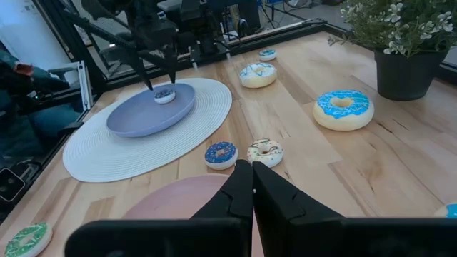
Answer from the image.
Question: What's the approach-axis offset to the green donut at (27, 238) from the fingertips?
(A) 12.1 cm
(B) 19.4 cm
Answer: A

Question: Should you shift left or right to be lined up with the blue-iced donut at (221, 155)?
(A) left
(B) right
Answer: A

Question: Teleop check: in the wrist view, should I jog up or down to line up with the plant pot at (405, 74), and how far, in centimeters?
Answer: 1.4 cm up

Question: How far across, left or right, is the green donut at (27, 238) from the jaws?
(A) 25.8 cm right
(B) 25.8 cm left
Answer: B

Question: Does the blue donut at (358, 108) appear on the left or right relative to the tool tip?
(A) left
(B) right
Answer: B

